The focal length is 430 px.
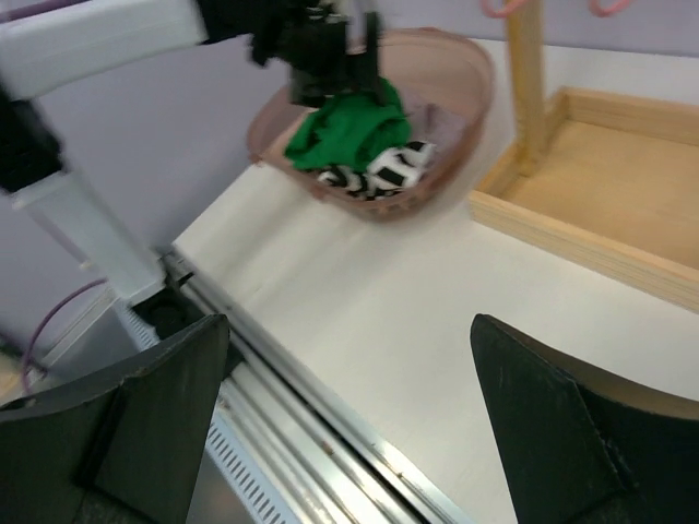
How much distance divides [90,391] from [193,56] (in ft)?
2.81

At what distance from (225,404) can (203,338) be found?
1.714 ft

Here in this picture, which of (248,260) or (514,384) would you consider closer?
(514,384)

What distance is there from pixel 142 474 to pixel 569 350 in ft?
1.55

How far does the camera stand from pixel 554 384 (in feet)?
0.29

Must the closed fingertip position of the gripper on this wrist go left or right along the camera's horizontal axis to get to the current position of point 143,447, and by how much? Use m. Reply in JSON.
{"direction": "left", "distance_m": 0.042}

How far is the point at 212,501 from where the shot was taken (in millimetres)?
527

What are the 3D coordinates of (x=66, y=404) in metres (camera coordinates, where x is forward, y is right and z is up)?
(0.073, -0.049, -0.024)

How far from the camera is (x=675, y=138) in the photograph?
55.0 centimetres

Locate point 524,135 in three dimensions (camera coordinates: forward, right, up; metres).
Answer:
(0.556, 0.224, 0.171)

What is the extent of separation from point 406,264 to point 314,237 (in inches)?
7.21

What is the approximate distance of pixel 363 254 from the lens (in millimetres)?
656

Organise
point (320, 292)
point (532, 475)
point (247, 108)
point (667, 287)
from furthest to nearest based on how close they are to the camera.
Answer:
point (247, 108) → point (320, 292) → point (667, 287) → point (532, 475)

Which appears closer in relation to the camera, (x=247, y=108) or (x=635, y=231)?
(x=635, y=231)

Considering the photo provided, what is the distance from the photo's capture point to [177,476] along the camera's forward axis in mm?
106

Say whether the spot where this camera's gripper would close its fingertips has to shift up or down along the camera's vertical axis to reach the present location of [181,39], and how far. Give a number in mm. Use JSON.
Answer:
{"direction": "up", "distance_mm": 240}

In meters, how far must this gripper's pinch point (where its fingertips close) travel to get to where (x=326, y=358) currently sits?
0.44

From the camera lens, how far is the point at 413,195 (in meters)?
0.57

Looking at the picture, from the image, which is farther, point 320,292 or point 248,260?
point 248,260

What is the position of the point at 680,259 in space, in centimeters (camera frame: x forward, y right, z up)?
(46.9, 36.3, 0.8)

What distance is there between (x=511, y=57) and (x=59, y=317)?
2.896 ft

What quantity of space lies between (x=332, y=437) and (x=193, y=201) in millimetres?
614

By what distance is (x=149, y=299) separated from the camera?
0.57m

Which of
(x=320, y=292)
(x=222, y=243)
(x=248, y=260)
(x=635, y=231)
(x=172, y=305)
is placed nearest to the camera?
(x=635, y=231)

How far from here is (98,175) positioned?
76.3cm

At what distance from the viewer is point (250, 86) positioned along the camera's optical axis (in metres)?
0.89

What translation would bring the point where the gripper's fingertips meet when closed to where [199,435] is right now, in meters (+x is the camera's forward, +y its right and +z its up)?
(-0.028, -0.042, -0.029)
